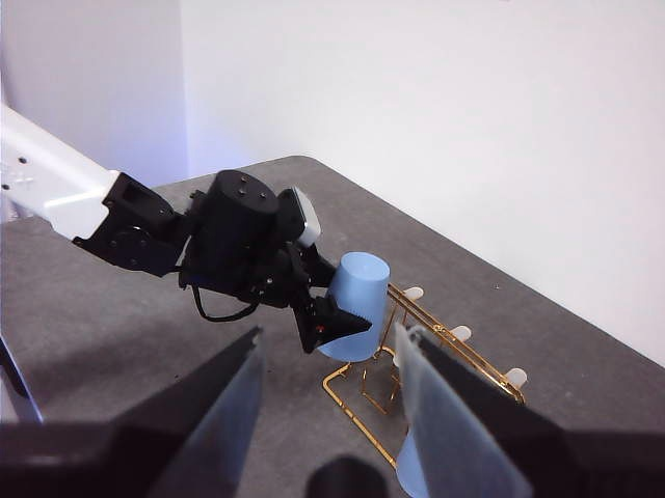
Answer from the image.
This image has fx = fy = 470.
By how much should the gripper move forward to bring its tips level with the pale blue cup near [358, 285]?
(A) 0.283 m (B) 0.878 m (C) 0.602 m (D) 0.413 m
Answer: A
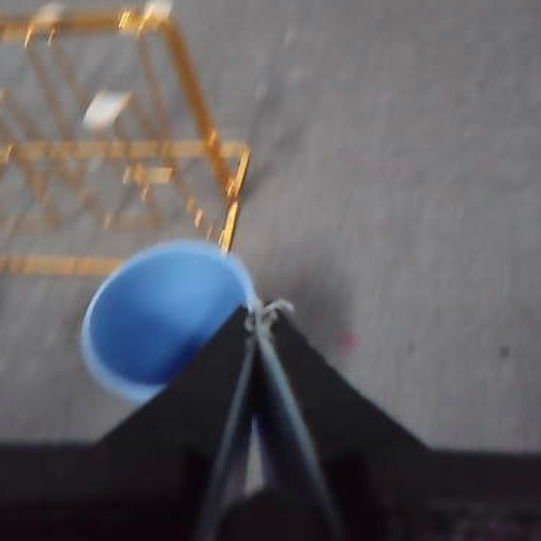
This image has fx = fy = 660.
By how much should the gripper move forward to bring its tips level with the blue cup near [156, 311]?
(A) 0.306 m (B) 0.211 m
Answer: B
